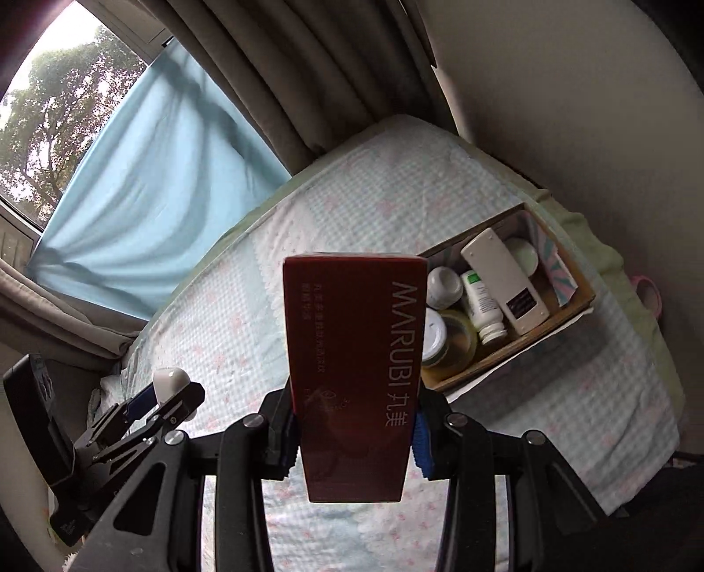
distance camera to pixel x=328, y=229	595 mm
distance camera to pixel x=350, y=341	83 mm
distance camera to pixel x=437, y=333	314 mm
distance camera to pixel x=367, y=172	608 mm
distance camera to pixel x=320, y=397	87 mm
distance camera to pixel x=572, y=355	290 mm
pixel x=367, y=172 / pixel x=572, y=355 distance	579 mm
